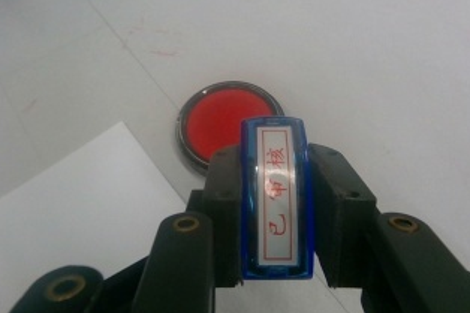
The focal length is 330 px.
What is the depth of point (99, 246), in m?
0.184
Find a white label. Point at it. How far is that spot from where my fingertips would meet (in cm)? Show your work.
Where the fingertips would meet: at (270, 172), depth ≈ 11.2 cm
White label: at (277, 214), depth ≈ 9.0 cm
Ahead = object depth - fingertip depth = 9.0 - 11.2 = -2.2 cm
Right of the fingertips ≈ 0.0 cm
Down from the fingertips ≈ 1.0 cm
Straight-line distance = √(ahead² + right² + down²) = √((-2.2)² + 0.0² + 1.0²) = 2.4 cm
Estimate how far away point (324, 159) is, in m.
0.093
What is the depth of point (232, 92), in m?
0.216
